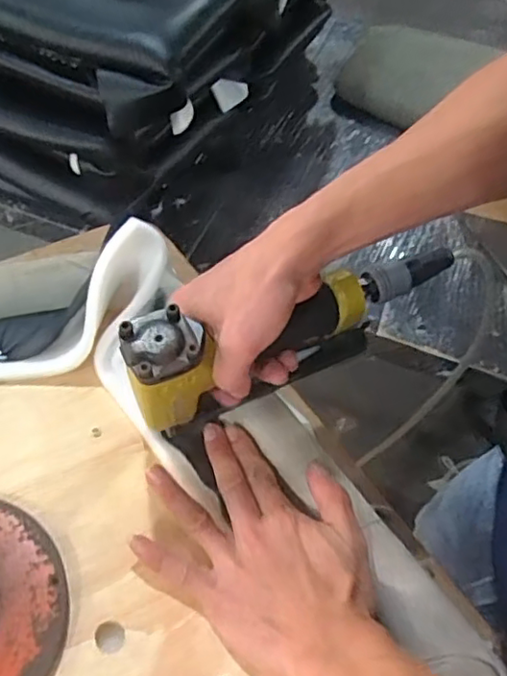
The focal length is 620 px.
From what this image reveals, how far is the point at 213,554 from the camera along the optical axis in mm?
419

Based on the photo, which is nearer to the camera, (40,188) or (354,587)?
(354,587)

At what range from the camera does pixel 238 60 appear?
41.19 inches

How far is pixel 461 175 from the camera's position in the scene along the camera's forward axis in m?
0.369

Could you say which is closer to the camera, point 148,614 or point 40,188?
point 148,614

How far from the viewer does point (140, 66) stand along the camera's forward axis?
2.542ft

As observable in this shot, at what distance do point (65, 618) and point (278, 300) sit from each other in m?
0.237

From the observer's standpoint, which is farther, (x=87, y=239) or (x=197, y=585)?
(x=87, y=239)

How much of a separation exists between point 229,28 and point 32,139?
0.352m

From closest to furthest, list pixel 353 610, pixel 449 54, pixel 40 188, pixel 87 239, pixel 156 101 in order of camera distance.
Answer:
pixel 353 610, pixel 87 239, pixel 156 101, pixel 40 188, pixel 449 54

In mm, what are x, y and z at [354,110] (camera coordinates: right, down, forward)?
(239, -543, 1443)

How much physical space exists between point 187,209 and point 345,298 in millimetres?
768

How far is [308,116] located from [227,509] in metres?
1.130

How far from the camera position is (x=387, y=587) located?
419 millimetres

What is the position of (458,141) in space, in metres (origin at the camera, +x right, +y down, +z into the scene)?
(0.120, -0.117, 0.365)

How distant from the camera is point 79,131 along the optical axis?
83.6 cm

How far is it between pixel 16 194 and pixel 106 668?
2.906 ft

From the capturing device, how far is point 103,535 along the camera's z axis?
432mm

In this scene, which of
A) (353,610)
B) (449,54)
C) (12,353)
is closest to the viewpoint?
(353,610)

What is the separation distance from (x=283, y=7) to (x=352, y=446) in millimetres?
1185

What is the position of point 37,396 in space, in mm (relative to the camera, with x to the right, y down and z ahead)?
(-177, 46, 497)

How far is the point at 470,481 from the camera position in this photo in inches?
25.21

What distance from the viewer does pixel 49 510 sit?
17.45 inches
